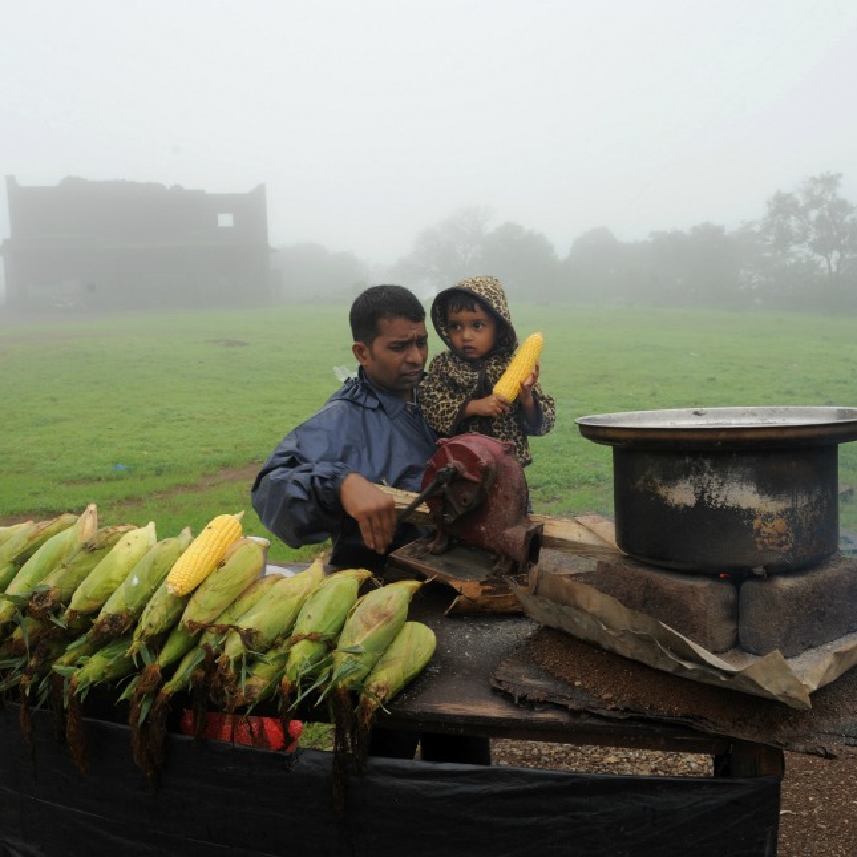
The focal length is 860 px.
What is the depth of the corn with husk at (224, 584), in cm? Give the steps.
Opposite edges: (265, 539), (187, 629)
Actual size ≈ 33.6 cm
Apparent size = √((265 − 187)² + (629 − 539)²) = 119 px
Depth = focal length × actual size ÷ apparent size = 860 × 33.6 ÷ 119 = 242.8 cm
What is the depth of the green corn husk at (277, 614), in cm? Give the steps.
Opposite edges: (219, 668), (324, 563)
Actual size ≈ 39.8 cm
Apparent size = √((324 − 219)² + (668 − 563)²) = 148 px
Depth = focal length × actual size ÷ apparent size = 860 × 39.8 ÷ 148 = 231.3 cm
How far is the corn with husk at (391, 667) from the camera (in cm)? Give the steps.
Opposite edges: (428, 627), (359, 724)
Actual size ≈ 31.0 cm
Apparent size = √((428 − 359)² + (724 − 627)²) = 119 px
Depth = focal length × actual size ÷ apparent size = 860 × 31.0 ÷ 119 = 224.0 cm
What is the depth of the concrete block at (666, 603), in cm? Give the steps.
Opposite edges: (593, 585), (738, 615)
Actual size ≈ 37.4 cm
Apparent size = √((738 − 593)² + (615 − 585)²) = 148 px
Depth = focal length × actual size ÷ apparent size = 860 × 37.4 ÷ 148 = 217.3 cm
